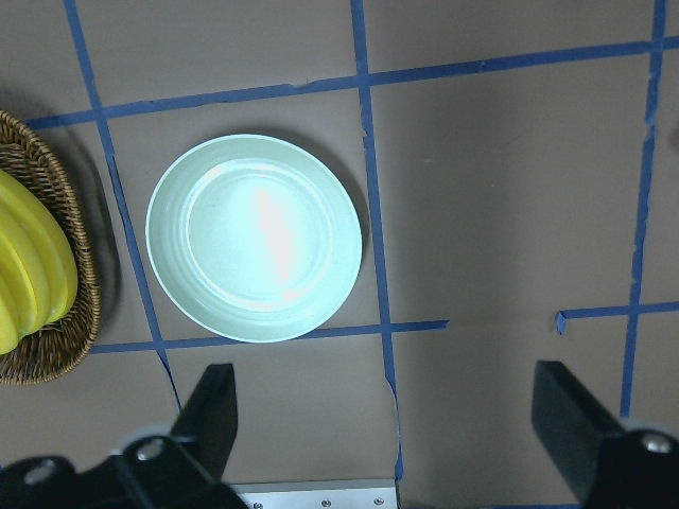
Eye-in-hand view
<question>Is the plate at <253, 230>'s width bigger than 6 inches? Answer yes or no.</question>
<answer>Yes.</answer>
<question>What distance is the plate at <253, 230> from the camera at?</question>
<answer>18 inches.</answer>
